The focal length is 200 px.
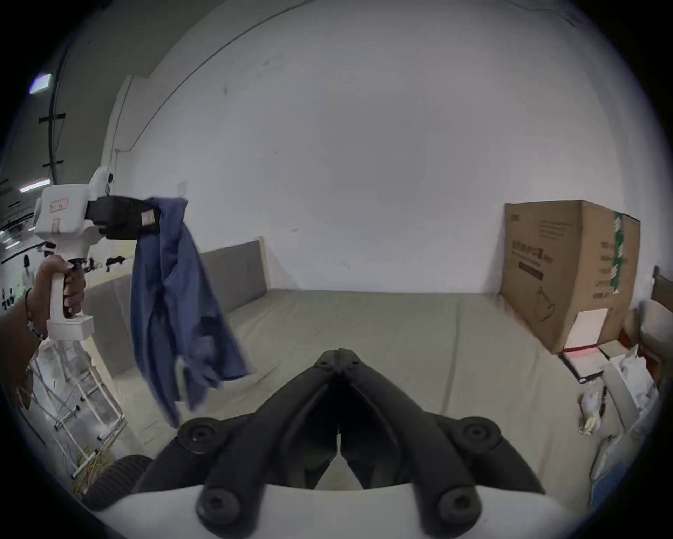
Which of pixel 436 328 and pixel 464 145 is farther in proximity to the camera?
pixel 464 145

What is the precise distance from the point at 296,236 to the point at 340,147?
61.7 centimetres

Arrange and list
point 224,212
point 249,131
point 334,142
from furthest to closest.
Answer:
point 224,212
point 249,131
point 334,142

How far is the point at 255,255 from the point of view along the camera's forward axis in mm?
1267

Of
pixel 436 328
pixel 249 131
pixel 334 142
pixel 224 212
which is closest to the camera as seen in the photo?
pixel 436 328

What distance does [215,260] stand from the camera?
3.113 ft

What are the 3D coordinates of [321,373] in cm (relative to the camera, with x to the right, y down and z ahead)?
(-0.7, 4.9, 8.6)

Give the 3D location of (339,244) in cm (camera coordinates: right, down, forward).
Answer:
(2.0, -15.1, 116.9)

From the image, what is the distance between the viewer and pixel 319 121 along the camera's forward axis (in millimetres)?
1006

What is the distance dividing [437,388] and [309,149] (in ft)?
4.306

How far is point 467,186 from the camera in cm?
84.1

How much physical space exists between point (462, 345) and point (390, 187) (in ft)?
2.731

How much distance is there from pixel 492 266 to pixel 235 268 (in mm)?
1483

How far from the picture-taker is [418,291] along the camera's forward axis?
3.517ft

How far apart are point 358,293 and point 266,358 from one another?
67.5cm

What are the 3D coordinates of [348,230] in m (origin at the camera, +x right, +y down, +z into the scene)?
(0.070, -0.230, 1.131)

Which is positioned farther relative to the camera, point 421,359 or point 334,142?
point 334,142

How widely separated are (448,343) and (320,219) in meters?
0.941

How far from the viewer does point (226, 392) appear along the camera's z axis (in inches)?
17.14

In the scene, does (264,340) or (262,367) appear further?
(264,340)

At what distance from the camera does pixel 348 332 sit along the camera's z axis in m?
0.747

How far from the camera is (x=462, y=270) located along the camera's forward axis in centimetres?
95.8

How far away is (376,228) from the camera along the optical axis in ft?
3.522
